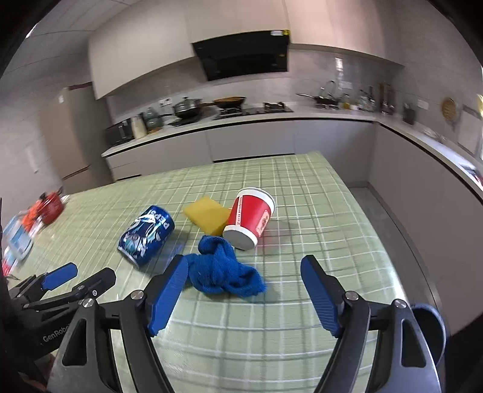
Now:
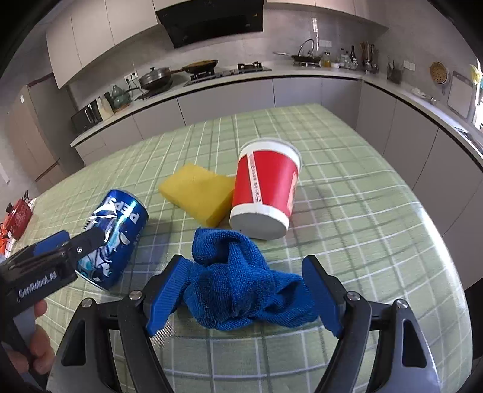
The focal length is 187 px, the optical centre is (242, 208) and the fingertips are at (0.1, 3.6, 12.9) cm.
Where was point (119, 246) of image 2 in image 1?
[154, 240]
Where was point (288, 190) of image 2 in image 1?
[258, 220]
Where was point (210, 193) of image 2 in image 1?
[215, 218]
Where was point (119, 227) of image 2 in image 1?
[156, 229]
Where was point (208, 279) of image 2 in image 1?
[202, 262]
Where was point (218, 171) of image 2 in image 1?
[225, 204]
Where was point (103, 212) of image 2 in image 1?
[146, 218]
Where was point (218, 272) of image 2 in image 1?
[208, 258]
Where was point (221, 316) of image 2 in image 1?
[206, 282]
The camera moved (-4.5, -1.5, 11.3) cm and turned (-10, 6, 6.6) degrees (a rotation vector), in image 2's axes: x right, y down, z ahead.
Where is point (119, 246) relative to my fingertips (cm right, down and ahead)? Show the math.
Same point in image 1: (154, 240)
Lens distortion: significant, but it mostly cancels in the depth
Corrected for the turn = (154, 240) rotated by (10, -6, -6.6) degrees = (133, 219)
Shift in y = 219 - 246 = -27 px
Pixels from centre = 219 - 208 = 11 px
Depth = (focal length * move down - pixels from centre * move ahead) / shift = (187 * (-1.5) - 11 * 11.3) / (-27) = (-280.5 - 124.3) / (-27) = -404.8 / (-27) = 15.0 cm
Right of the camera: about -12.0 cm
Down from the camera: about 3.7 cm
Offset = (right, down, depth) - fingertips = (-12.0, 3.7, 15.0) - (0.1, 3.6, 12.9) = (-12.1, 0.1, 2.1) cm
Between the fingers? no
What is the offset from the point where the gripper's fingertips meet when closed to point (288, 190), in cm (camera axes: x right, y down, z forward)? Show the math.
Same point in image 1: (258, 220)
Lens distortion: small
Corrected for the turn = (258, 220) rotated by (10, -6, -6.6) degrees = (238, 187)
Shift in x = 238 - 288 = -50 px
Pixels from centre = 238 - 242 = -4 px
Depth = (focal length * move right - pixels from centre * move ahead) / shift = (187 * (-4.5) - (-4) * 11.3) / (-50) = (-841.5 - (-45.2)) / (-50) = -796.3 / (-50) = 15.9 cm
Right of the camera = (x - centre x) * depth / focal length = (288 - 242) * 15.9 / 187 = 3.9 cm
Down from the camera = (y - centre y) * depth / focal length = (190 - 208) * 15.9 / 187 = -1.5 cm
Offset = (right, down, depth) - fingertips = (3.9, -1.5, 15.9) - (0.1, 3.6, 12.9) = (3.8, -5.1, 3.0) cm
Between the fingers? no
